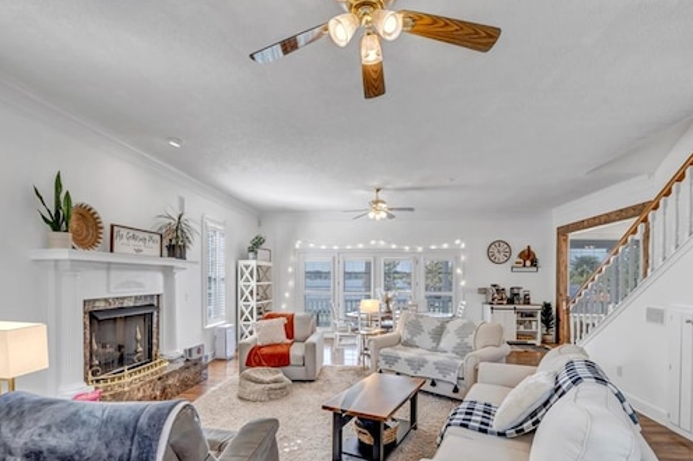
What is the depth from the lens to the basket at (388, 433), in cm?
289.1
